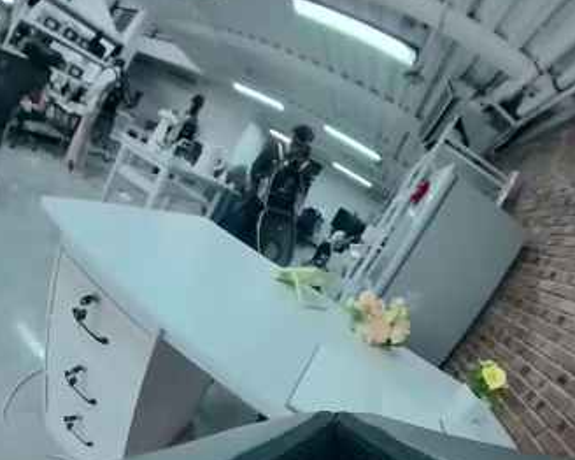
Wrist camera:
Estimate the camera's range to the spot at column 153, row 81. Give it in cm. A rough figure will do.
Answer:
527
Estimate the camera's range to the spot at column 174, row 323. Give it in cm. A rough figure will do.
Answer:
35
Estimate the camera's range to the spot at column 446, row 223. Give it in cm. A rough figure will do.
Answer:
115
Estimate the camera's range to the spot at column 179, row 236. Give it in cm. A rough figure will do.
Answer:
69
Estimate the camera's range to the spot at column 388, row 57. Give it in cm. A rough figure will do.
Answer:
276
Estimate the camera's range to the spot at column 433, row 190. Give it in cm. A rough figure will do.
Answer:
122
